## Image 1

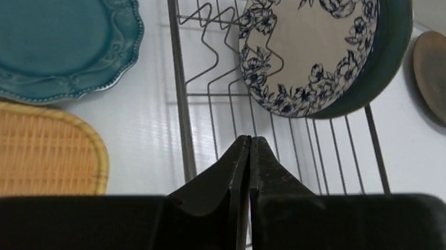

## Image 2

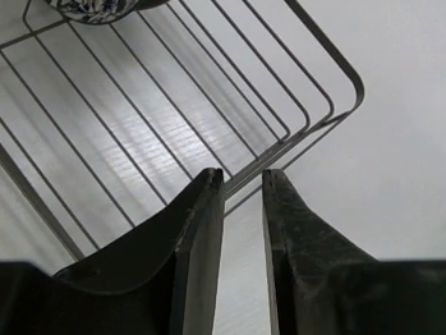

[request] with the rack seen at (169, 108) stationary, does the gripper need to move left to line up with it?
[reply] Yes
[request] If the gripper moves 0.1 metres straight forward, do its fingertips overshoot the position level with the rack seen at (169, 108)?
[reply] No
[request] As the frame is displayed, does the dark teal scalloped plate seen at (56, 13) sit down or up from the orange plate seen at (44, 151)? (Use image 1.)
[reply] up
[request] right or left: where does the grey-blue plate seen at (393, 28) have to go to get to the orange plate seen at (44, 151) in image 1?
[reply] left
